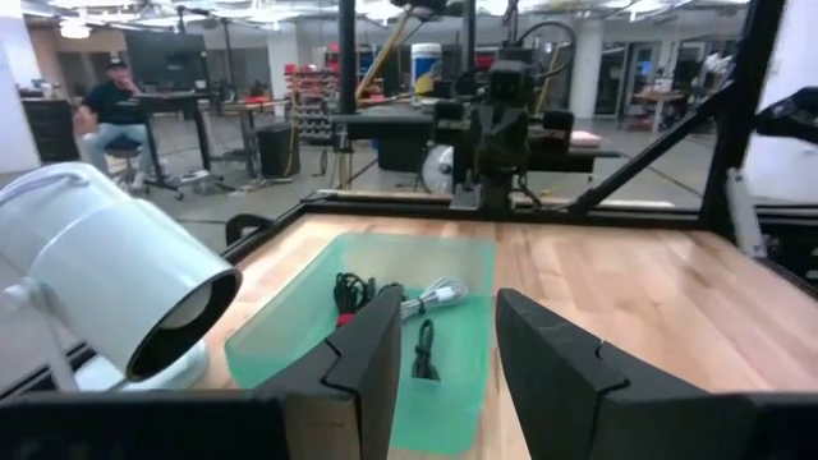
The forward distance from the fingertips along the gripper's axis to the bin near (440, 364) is 165 millimeters.
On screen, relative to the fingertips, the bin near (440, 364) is lower.
